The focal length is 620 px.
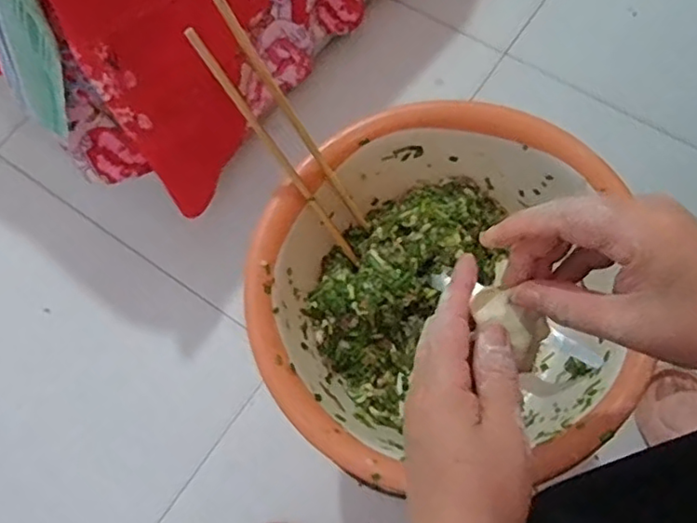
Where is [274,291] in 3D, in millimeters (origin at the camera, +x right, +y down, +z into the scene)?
(-54, 23, 464)

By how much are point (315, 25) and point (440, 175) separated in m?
0.51

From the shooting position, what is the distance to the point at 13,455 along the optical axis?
85.0 cm

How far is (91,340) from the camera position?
887 millimetres

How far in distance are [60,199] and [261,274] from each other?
0.65m

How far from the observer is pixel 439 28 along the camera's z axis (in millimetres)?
1052

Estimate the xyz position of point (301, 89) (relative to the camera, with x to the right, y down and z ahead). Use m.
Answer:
(-0.078, -0.292, 1.056)

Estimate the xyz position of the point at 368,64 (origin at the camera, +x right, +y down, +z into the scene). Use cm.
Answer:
(3.5, -34.3, 107.3)

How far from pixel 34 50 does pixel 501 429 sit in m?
0.58

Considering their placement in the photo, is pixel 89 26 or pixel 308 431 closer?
pixel 308 431

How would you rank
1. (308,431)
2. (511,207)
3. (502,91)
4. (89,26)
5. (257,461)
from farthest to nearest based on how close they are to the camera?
(502,91) → (257,461) → (89,26) → (511,207) → (308,431)

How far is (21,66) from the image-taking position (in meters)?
0.65

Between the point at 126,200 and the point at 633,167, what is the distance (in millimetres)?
809

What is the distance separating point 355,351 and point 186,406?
42.3cm

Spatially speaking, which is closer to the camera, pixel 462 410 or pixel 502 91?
pixel 462 410

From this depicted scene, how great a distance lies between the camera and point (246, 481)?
0.80 m

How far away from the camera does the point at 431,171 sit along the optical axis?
533mm

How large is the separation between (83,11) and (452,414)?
54.3cm

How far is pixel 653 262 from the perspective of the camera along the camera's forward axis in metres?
0.26

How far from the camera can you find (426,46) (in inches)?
42.40

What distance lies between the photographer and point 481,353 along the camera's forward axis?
29.3 centimetres

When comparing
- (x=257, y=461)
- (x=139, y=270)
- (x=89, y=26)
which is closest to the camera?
(x=89, y=26)

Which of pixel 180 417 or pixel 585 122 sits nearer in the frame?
pixel 180 417
